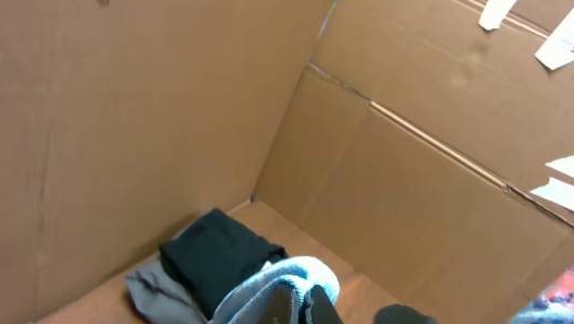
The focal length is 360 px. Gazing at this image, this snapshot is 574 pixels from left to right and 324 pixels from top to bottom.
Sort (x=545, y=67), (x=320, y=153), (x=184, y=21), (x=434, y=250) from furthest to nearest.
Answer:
(x=320, y=153)
(x=434, y=250)
(x=545, y=67)
(x=184, y=21)

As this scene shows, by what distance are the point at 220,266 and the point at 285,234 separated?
1.384ft

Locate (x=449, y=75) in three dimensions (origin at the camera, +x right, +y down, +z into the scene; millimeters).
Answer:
(370, -196, 793)

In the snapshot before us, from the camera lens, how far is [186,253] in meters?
0.68

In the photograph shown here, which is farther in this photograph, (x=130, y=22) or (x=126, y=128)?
(x=126, y=128)

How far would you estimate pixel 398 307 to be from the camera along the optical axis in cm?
41.0

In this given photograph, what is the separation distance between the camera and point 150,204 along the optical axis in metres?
0.73

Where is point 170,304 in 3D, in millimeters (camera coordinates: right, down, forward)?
(-221, 271, 672)

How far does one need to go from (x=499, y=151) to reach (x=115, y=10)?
779mm

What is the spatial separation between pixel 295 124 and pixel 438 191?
1.411 ft

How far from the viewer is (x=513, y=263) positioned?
812 mm

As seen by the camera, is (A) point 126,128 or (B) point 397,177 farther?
(B) point 397,177

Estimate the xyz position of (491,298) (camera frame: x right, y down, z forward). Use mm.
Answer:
(519, 345, 858)

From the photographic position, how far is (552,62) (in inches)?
27.12

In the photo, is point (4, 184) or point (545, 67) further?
point (545, 67)

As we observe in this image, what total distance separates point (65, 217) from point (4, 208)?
101 millimetres

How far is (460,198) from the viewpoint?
0.84m

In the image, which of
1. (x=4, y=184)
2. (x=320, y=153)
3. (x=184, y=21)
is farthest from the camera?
(x=320, y=153)

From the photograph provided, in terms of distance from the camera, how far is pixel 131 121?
1.856 feet

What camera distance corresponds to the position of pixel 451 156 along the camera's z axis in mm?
829

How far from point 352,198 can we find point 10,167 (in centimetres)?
76.4

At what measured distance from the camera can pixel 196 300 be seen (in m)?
0.66

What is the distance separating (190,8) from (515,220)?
2.646 feet
